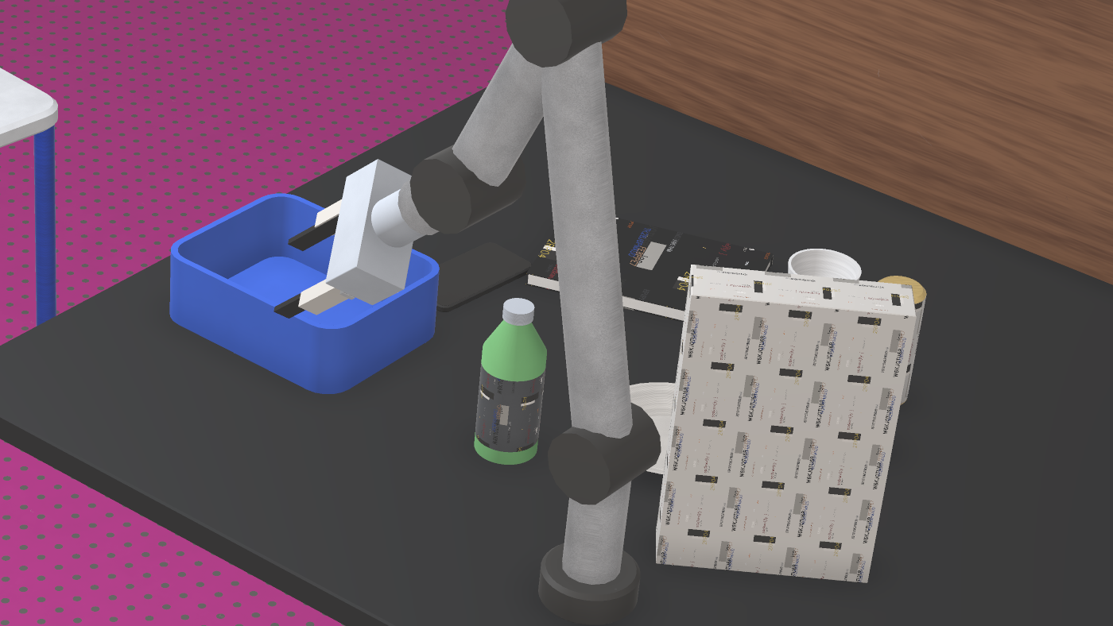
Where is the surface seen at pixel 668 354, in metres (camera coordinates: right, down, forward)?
(0.119, 0.044, 2.884)

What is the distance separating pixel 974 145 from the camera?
3134 mm

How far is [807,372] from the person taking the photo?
2.448 metres

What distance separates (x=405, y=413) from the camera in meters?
2.744

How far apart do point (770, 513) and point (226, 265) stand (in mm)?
717

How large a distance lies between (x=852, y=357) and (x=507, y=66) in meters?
0.421

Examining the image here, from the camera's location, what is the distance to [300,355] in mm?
2751

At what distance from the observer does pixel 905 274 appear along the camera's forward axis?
3074mm

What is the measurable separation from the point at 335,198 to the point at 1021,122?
2.577 feet

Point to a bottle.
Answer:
[511, 388]

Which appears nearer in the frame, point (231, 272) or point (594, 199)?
point (594, 199)

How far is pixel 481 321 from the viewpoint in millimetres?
2908

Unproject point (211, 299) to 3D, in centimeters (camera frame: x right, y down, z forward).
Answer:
(-35.5, -1.4, 280.1)

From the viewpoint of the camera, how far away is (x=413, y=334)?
2835mm

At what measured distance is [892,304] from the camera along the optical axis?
7.958ft

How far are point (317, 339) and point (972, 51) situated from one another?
0.860 m

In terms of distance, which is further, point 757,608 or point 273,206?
point 273,206

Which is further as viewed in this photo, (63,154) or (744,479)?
(63,154)
